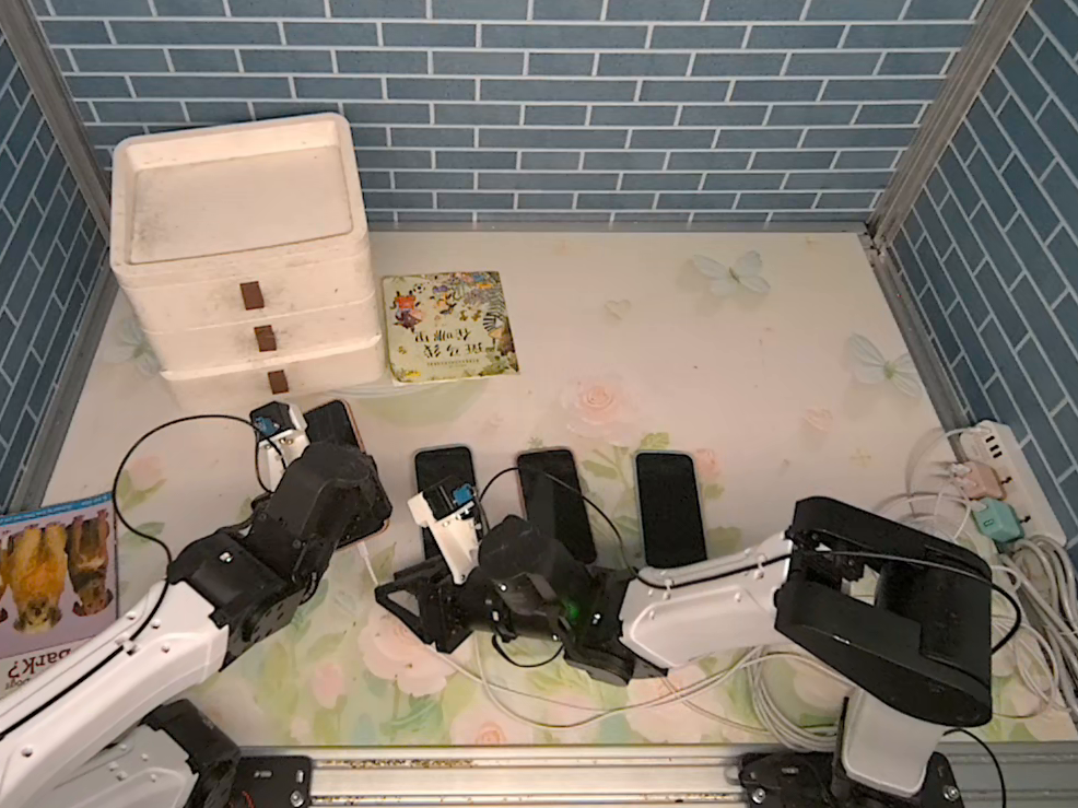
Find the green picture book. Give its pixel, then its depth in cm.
(449, 325), 111.4 cm
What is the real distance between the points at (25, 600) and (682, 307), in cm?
88.8
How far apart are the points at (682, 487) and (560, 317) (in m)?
0.293
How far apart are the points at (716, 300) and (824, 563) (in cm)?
66.3
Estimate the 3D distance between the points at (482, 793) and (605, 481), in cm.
35.5
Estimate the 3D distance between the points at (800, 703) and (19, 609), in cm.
81.7
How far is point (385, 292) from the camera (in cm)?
114.0
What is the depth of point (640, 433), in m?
1.010
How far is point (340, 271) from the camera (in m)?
0.887
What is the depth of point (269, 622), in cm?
59.0
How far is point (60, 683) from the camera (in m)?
0.482
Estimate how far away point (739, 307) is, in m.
1.152
